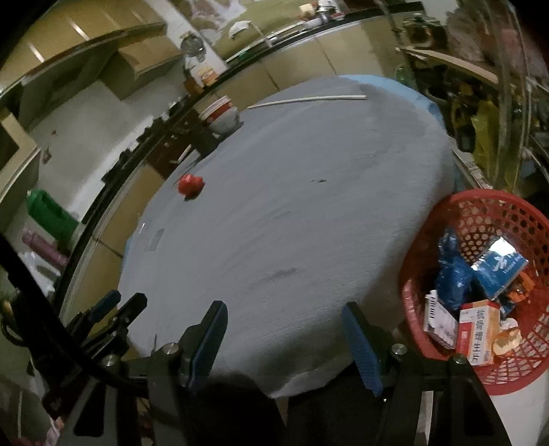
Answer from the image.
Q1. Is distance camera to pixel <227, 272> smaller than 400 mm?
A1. yes

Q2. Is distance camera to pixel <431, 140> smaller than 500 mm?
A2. yes

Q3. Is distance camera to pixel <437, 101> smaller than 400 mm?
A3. no

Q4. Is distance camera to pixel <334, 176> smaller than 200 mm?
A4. no

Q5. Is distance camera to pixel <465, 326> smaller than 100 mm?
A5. no

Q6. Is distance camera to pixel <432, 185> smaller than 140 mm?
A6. no

